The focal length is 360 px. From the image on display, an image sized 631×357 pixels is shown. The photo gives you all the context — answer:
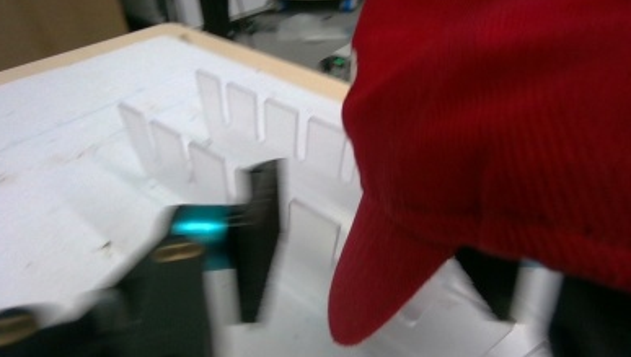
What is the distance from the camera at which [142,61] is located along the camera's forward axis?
1.481ft

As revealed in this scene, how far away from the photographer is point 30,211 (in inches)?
10.14

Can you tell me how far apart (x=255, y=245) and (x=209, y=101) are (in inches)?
9.35

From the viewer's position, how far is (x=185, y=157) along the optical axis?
8.89 inches

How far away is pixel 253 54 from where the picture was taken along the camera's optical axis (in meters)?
0.507

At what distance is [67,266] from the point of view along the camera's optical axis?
22.3cm

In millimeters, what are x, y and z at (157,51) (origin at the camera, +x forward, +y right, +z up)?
(475, -212, 171)

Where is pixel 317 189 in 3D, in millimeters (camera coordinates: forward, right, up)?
(266, 1, -8)

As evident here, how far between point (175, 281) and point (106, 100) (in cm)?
38.4

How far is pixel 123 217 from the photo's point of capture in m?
0.253

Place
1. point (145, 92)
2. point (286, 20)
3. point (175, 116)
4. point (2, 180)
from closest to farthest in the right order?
point (2, 180)
point (175, 116)
point (145, 92)
point (286, 20)

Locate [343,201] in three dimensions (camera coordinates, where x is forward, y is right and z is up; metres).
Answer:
(0.258, 0.020, -0.016)

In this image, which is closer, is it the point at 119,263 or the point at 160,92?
the point at 119,263

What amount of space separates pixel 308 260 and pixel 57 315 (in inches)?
5.60

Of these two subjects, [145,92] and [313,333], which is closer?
[313,333]

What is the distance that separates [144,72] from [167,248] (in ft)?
1.394

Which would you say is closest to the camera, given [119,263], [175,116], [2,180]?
[119,263]

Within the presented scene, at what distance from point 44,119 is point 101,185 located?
0.441 feet

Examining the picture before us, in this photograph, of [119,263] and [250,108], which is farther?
[250,108]

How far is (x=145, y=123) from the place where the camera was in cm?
23.2

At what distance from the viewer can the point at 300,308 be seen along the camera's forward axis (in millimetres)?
202

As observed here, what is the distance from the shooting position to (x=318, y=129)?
0.761ft
